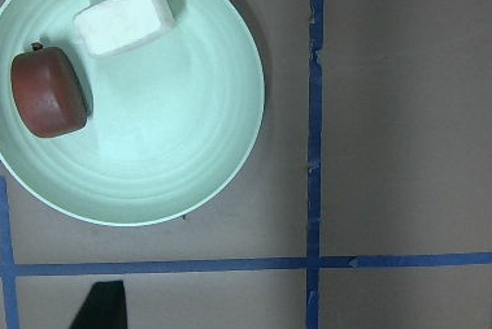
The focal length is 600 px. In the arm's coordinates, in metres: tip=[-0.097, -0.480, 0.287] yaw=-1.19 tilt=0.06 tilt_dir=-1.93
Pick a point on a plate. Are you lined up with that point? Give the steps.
Plate: at (175, 103)
Where the gripper would land: (261, 100)
Gap right in the image ~ -0.063 m
Gap up in the image ~ -0.005 m
Image right, in the arm's axes = (cos(yaw), sin(yaw)) = (cos(-1.19), sin(-1.19)) = (0.372, -0.928)
Image up, in the arm's axes = (-sin(yaw), cos(yaw)) = (0.928, 0.372)
Move = gap right * image right + gap up * image up = -0.063 * (0.372, -0.928) + (-0.005) * (0.928, 0.372) = (-0.028, 0.057) m
New position = tip + move = (-0.097, -0.480) + (-0.028, 0.057) = (-0.125, -0.423) m
Distance to move = sqrt((-0.028)**2 + 0.057**2) = 0.064 m
Lined up (within 0.02 m)? 0.064 >= 0.02, so no
